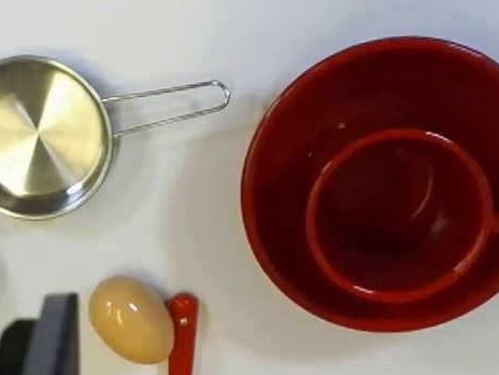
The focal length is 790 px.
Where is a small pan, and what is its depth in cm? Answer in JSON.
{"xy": [31, 138], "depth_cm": 48.4}
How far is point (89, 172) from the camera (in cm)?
48.6
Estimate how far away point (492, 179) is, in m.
0.42
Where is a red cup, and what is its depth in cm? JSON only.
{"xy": [400, 214], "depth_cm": 47.2}
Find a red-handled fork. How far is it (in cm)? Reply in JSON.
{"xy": [181, 353], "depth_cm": 51.6}
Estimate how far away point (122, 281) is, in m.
0.49
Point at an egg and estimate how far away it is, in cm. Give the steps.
Location: (131, 319)
Edges: (97, 285), (167, 355)
Size in the image = sqrt((167 - 97)**2 + (355 - 285)**2) = 99 px
Actual size ~ 6.2 cm
Depth = focal length * actual size / size in the image = 790 * 6.2 / 99 = 49.5 cm
